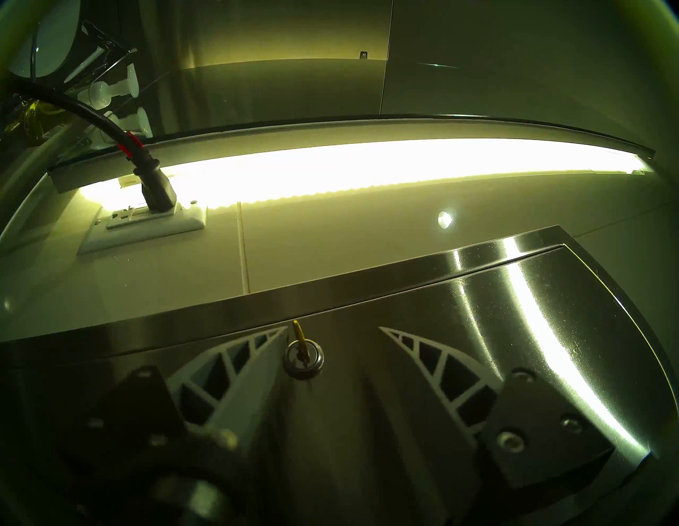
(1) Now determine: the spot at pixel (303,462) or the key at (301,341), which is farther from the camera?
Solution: key at (301,341)
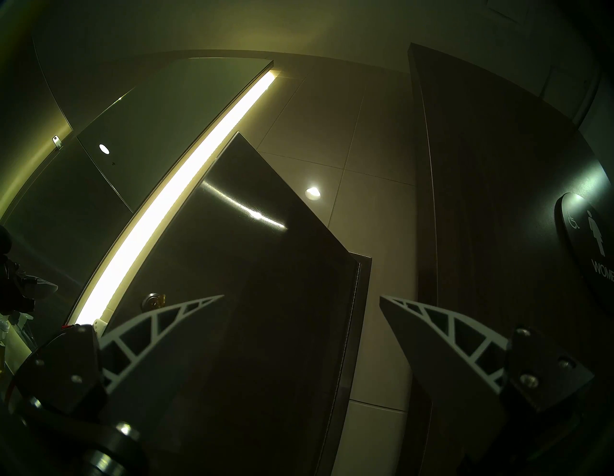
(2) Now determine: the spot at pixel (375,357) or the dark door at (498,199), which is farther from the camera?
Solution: spot at pixel (375,357)
